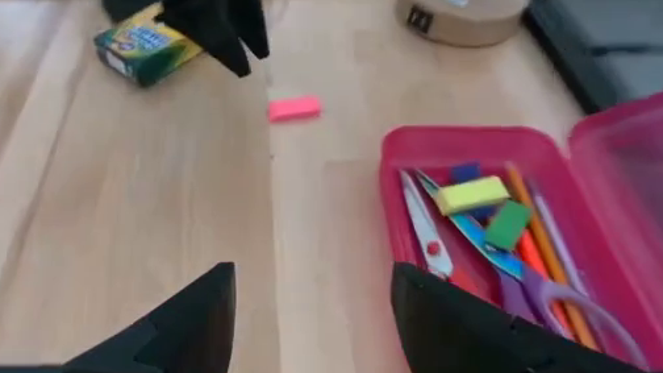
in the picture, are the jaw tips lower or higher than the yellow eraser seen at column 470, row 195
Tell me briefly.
In the picture, the jaw tips appear lower than the yellow eraser seen at column 470, row 195.
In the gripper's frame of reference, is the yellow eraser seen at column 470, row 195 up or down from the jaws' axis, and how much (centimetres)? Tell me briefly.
You'd move 4.8 cm down.
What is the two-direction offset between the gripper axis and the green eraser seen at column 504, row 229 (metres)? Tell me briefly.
The gripper should go 0.155 m right and 0.066 m down.
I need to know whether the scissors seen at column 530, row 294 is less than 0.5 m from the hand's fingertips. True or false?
True.
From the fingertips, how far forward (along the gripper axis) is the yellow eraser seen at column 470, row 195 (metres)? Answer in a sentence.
Along the tool axis, the yellow eraser seen at column 470, row 195 sits beyond the tool tip by 0.204 m.
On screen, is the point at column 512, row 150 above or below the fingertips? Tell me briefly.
In the 2D image, the point at column 512, row 150 is above the fingertips.
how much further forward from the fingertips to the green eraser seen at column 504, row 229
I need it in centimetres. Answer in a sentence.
The forward offset of the green eraser seen at column 504, row 229 from the gripper's fingertips along the approach axis is 18.2 cm.
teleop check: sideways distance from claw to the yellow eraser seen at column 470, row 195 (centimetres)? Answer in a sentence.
The side-to-side move that centers the gripper on the yellow eraser seen at column 470, row 195 is 13.8 cm right.
